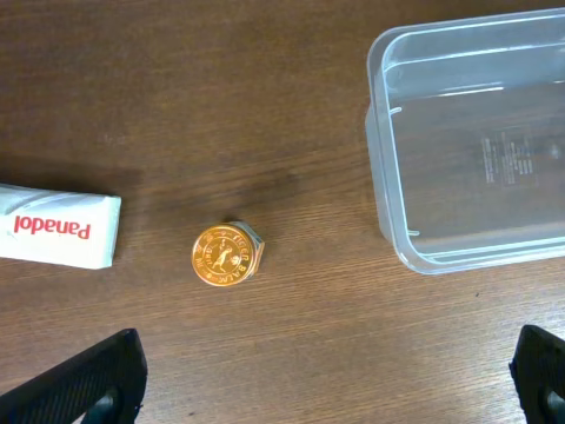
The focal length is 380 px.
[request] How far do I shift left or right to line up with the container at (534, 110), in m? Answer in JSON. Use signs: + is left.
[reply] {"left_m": -0.164}
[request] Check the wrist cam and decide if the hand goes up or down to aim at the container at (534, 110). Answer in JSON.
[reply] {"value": "up"}
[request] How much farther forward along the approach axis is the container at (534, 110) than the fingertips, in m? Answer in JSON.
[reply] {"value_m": 0.244}
